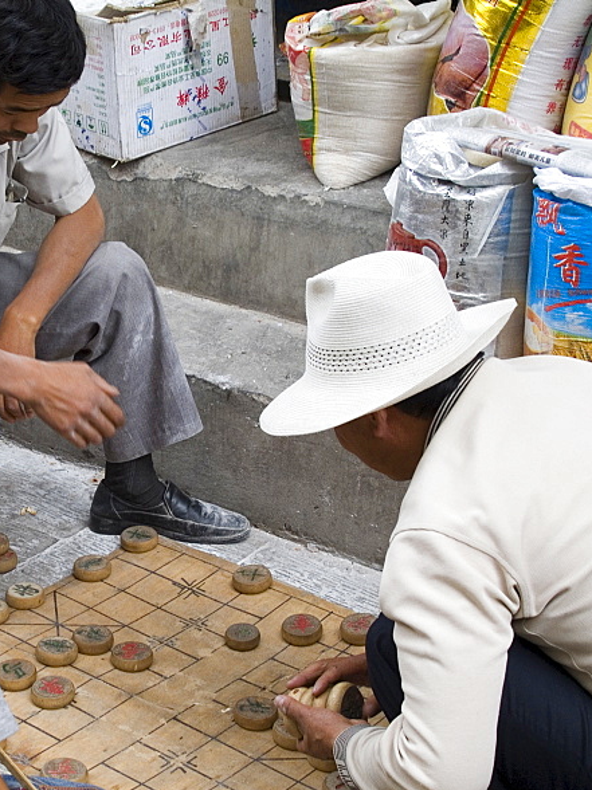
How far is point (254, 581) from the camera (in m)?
3.104
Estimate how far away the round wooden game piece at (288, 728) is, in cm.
237.0
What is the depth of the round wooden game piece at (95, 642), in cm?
289.5
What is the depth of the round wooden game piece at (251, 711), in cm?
262.3
